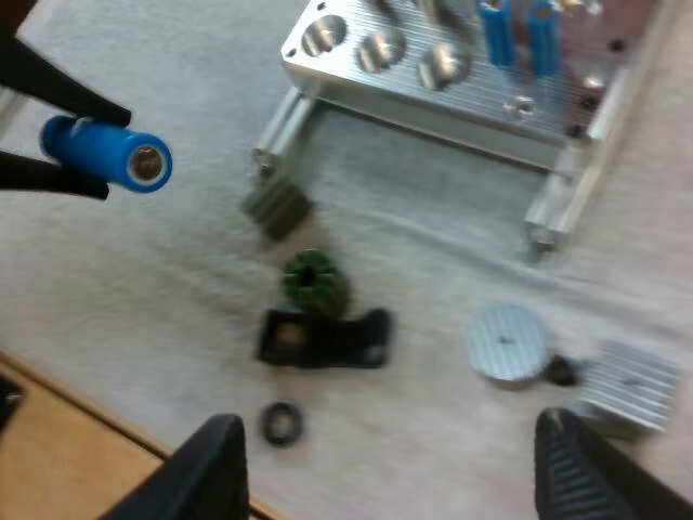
<question>Quick one: depth of point (262, 57)?</question>
<answer>Roughly 0.593 metres.</answer>
<question>Quick one: depth of point (655, 406)?</question>
<answer>Roughly 0.361 metres.</answer>
<question>Quick one: depth of point (643, 414)?</question>
<answer>Roughly 0.361 metres.</answer>
<question>Quick one: depth of point (631, 163)?</question>
<answer>Roughly 0.451 metres.</answer>
<question>Quick one: depth of point (512, 113)?</question>
<answer>Roughly 0.428 metres.</answer>
